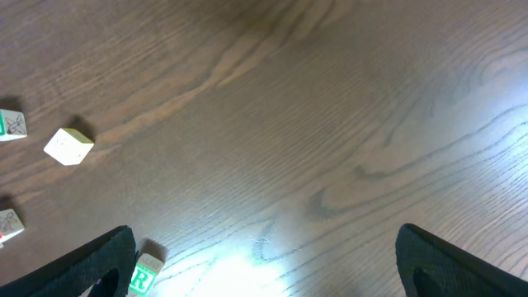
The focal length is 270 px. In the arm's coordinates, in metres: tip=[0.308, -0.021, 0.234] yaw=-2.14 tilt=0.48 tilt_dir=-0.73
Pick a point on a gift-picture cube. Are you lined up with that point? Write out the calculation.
Gift-picture cube: pixel (15, 228)
Spot straight below the gripper: (247, 183)
Gap right in the picture ~ -0.266 m
Gap up in the picture ~ -0.049 m
Picture right, in the arm's axes = (cos(yaw), sin(yaw)) = (cos(-2.14), sin(-2.14)) = (-0.539, -0.842)
Picture up, in the arm's axes = (-sin(yaw), cos(yaw)) = (0.842, -0.539)
Move = gap right * picture right + gap up * picture up = -0.266 * (-0.539, -0.842) + (-0.049) * (0.842, -0.539) = (0.102, 0.250) m
Goal = tip + move = (0.308, -0.021) + (0.102, 0.250) = (0.410, 0.229) m
Distance to move = sqrt(0.102**2 + 0.250**2) = 0.270 m
Lined up (within 0.02 m)? 0.270 >= 0.02, so no
